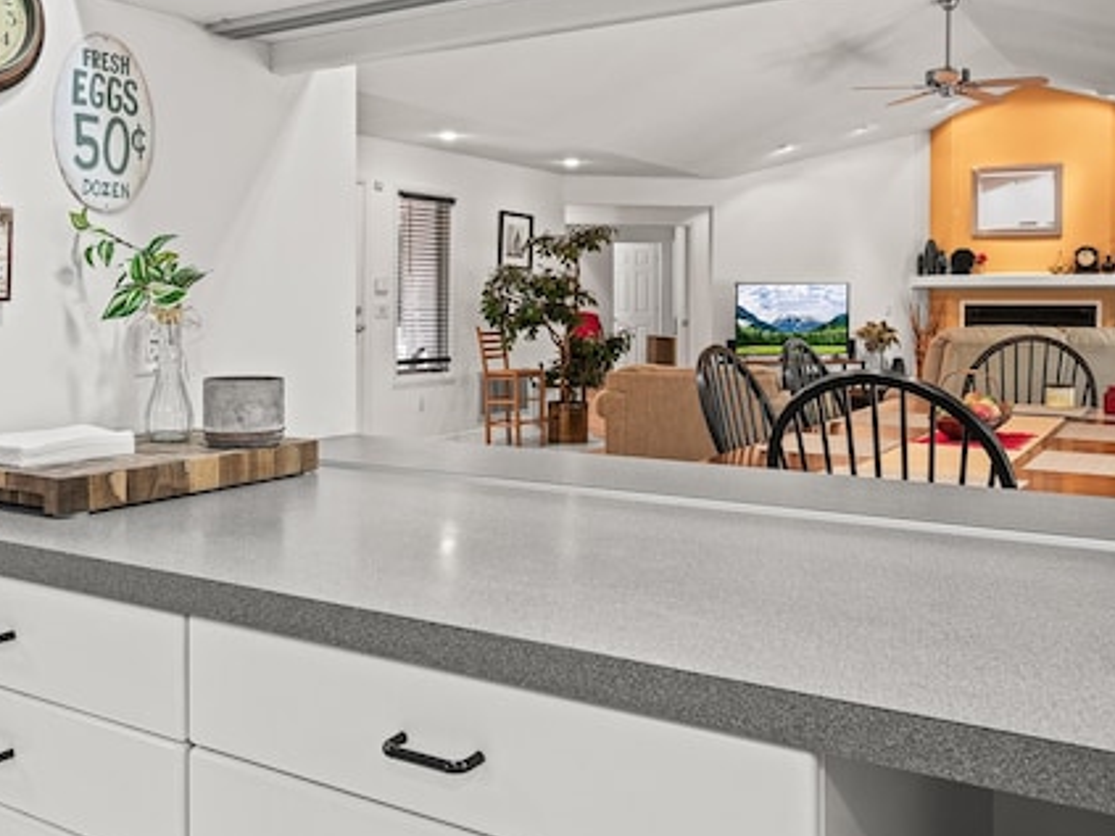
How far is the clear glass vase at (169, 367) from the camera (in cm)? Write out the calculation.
Edges: (168, 309), (168, 443)
Real span ≈ 22.3 cm
Apparent span = 443 - 309 = 134 px
Focal length ≈ 1090 px
Distance from the camera = focal length * real span / apparent span = 1090 * 22.3 / 134 = 181.4 cm
